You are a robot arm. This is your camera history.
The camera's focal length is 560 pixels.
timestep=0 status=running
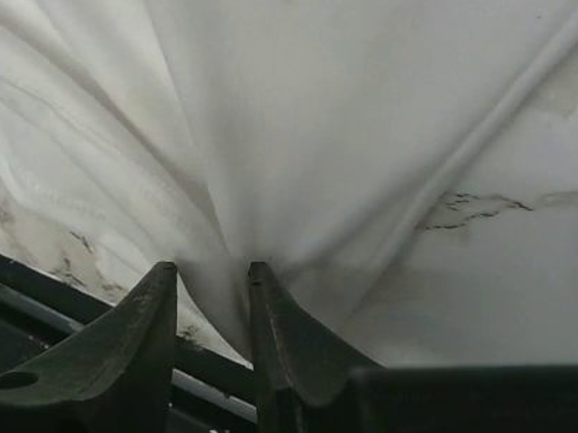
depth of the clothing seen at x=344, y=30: 123 millimetres
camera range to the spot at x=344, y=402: 41 millimetres
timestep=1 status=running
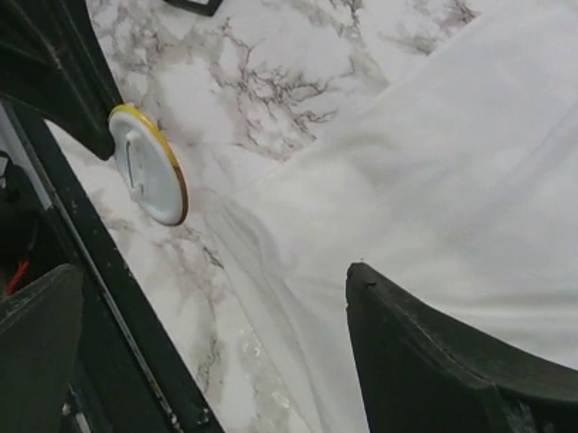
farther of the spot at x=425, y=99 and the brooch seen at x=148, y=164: The spot at x=425, y=99
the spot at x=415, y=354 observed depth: 94 millimetres
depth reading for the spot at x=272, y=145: 455 millimetres
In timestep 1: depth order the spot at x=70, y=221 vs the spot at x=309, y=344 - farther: The spot at x=70, y=221
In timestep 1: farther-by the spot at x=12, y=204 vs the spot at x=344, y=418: 162 millimetres
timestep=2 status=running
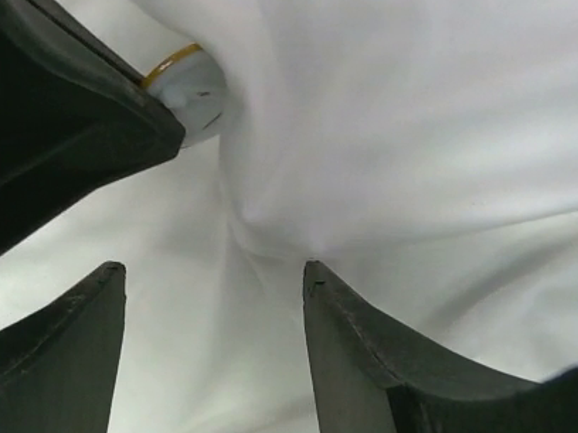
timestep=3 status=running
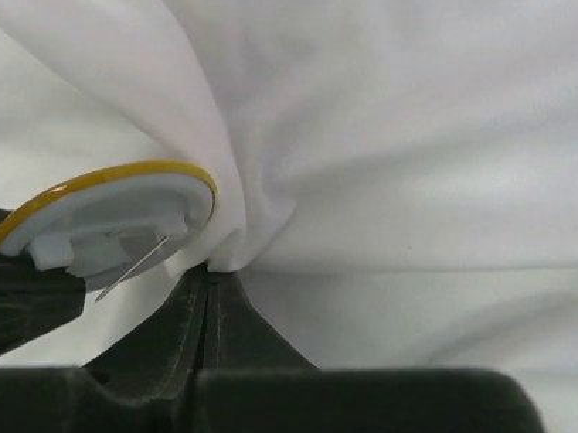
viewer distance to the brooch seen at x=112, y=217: 93 millimetres
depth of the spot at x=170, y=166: 87 millimetres
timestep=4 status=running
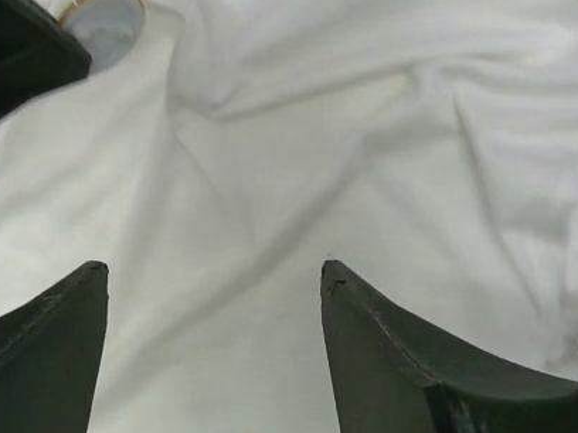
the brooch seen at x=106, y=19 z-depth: 208 millimetres
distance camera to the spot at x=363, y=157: 239 millimetres
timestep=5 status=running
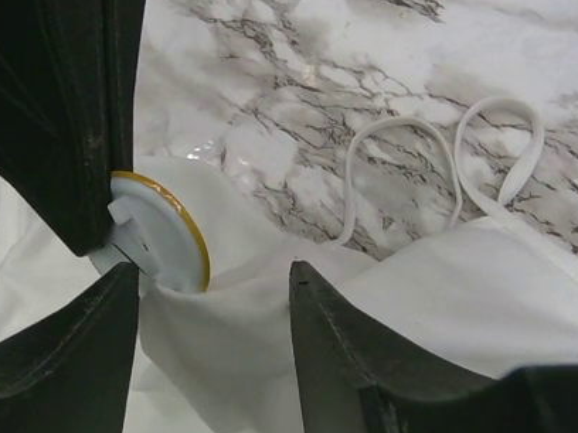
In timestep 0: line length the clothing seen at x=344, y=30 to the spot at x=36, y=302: 171 millimetres
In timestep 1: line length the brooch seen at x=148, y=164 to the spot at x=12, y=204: 412 millimetres
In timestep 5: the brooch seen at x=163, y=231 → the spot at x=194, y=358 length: 40 millimetres
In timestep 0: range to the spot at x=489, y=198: 129 millimetres
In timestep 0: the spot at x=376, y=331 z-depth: 157 millimetres
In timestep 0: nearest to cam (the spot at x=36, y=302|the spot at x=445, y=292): The spot at x=445, y=292
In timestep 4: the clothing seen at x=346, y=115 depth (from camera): 241 millimetres
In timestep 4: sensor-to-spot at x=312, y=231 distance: 246 millimetres
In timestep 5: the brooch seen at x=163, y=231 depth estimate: 142 millimetres
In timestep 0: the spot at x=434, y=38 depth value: 117 millimetres
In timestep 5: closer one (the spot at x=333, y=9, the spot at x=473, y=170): The spot at x=473, y=170
